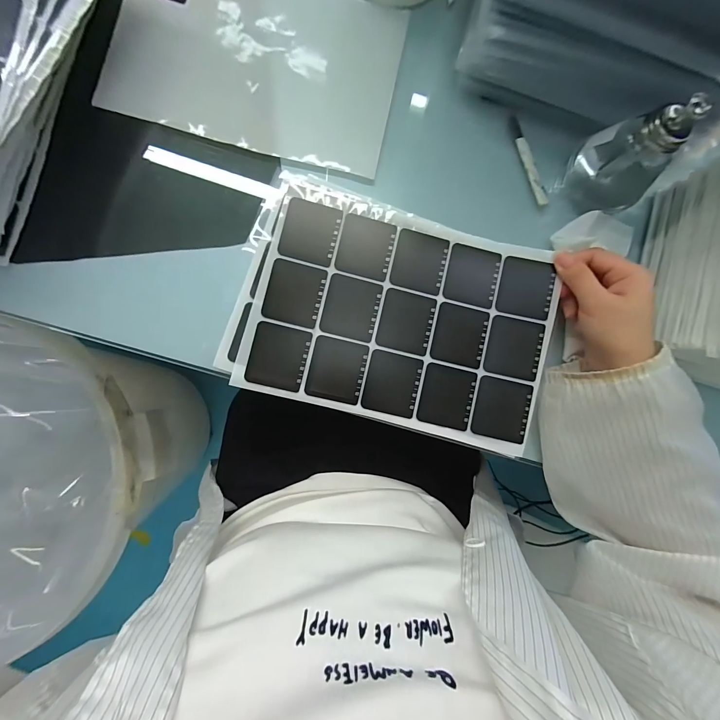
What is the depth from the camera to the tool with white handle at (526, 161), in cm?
35.1
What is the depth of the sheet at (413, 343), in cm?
30.2
